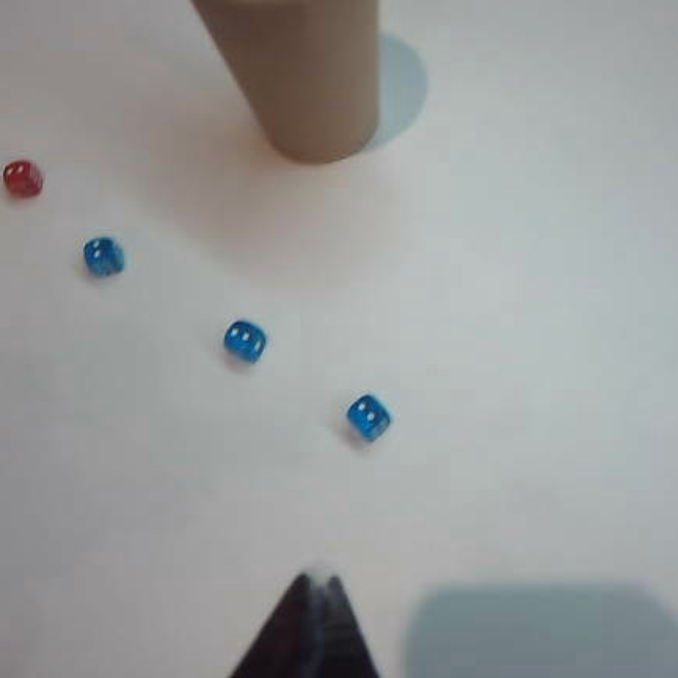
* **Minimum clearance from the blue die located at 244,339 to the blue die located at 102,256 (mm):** 60 millimetres
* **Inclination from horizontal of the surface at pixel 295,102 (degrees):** 83°
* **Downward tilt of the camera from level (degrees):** 64°
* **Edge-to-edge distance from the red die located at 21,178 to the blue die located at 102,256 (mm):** 50 millimetres
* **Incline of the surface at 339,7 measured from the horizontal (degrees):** 80°
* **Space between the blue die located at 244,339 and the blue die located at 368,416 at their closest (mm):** 42 millimetres
